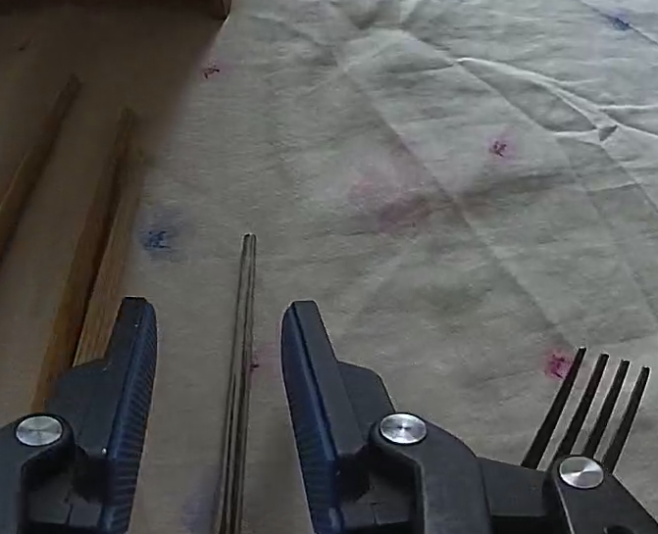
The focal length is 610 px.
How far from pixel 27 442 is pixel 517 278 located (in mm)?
118

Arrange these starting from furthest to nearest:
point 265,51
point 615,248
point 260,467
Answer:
point 265,51, point 615,248, point 260,467

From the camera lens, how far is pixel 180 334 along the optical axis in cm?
14.4

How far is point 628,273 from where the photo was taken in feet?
0.49

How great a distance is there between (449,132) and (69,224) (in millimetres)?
112

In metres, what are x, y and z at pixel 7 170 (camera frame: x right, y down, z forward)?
(-0.099, -0.028, 0.167)

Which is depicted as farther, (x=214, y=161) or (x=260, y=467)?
(x=214, y=161)

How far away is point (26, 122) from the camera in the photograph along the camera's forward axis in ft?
0.57

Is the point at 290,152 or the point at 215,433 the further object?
the point at 290,152

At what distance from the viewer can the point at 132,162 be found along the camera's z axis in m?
0.17

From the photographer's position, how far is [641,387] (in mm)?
134

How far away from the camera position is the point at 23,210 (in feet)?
0.53

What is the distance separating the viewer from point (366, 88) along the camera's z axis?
0.18 meters

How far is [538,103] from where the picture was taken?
0.572ft

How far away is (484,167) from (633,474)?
9.2cm

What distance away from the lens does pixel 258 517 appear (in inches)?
4.93

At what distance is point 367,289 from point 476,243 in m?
0.03

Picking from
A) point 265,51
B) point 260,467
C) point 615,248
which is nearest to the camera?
point 260,467

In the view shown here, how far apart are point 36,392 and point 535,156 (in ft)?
0.48

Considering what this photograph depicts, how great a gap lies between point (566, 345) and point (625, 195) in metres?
0.05

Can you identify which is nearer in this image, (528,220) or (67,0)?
(528,220)

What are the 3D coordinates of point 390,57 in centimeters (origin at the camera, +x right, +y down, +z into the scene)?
(2.1, -6.6, 18.4)

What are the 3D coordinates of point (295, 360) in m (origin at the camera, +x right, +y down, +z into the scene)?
(-0.006, 0.017, 0.110)
